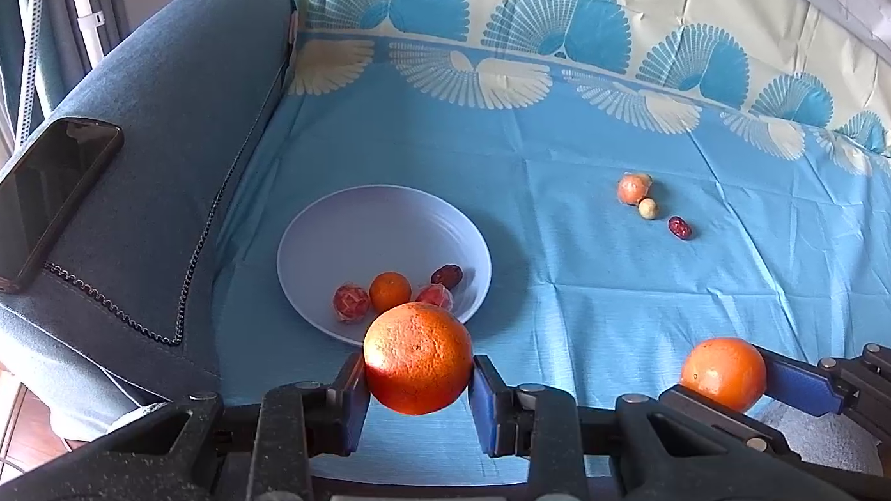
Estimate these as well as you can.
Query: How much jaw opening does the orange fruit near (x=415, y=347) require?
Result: 3 cm
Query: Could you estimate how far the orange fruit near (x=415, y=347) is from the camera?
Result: 14 cm
